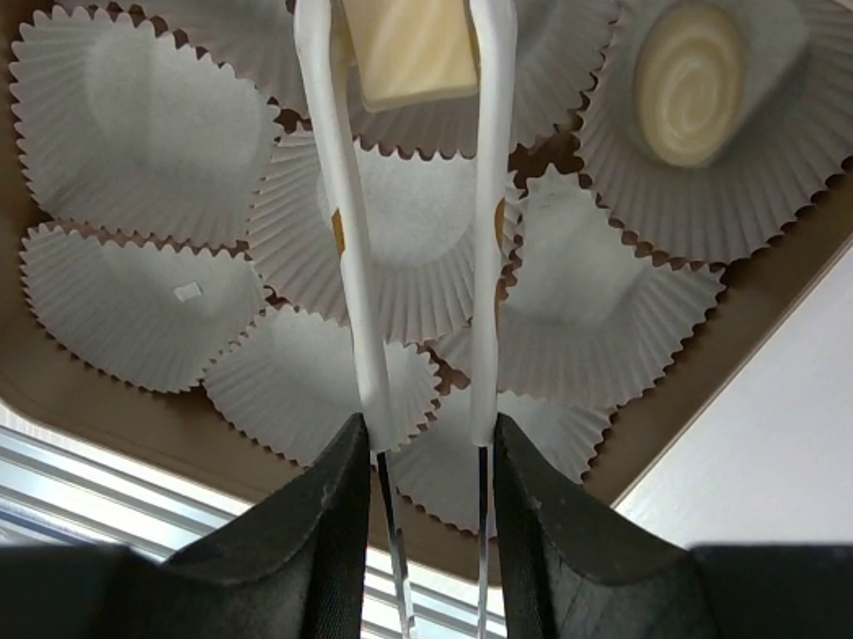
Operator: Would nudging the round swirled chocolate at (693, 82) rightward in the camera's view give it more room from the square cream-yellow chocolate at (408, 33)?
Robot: yes
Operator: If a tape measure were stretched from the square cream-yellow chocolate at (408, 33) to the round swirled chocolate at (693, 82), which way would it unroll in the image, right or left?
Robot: right
